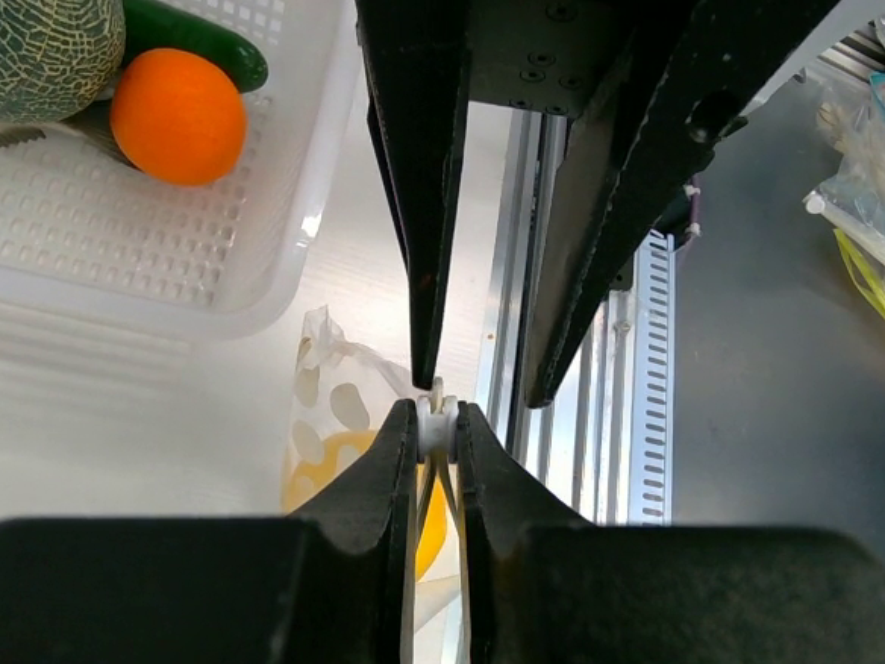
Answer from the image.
Counting objects from the left edge of the photo, would the orange fruit seen at [178, 108] be counted before the grey-green melon?
Options: yes | no
no
Of the two ends of the x-interval covering the orange fruit seen at [178, 108] and the grey-green melon, which, left or right, is set by the grey-green melon?
Options: right | left
left
